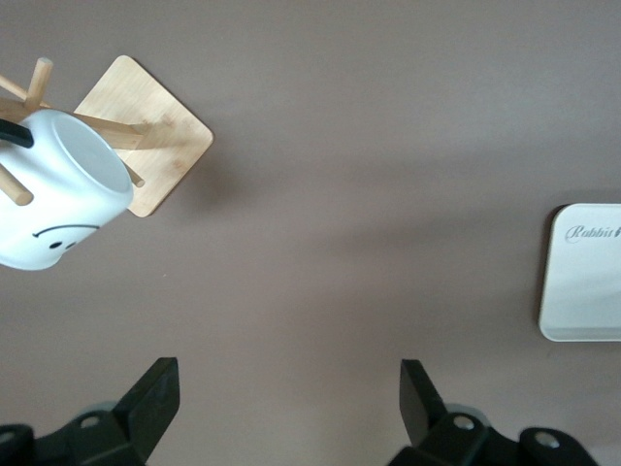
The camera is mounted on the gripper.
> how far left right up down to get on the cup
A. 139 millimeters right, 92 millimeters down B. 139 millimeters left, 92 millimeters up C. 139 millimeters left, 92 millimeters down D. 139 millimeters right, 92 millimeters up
B
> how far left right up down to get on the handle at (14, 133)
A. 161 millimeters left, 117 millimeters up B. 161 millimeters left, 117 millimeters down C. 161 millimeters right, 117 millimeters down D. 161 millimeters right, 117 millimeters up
A
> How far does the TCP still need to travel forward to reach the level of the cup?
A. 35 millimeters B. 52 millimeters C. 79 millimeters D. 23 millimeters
C
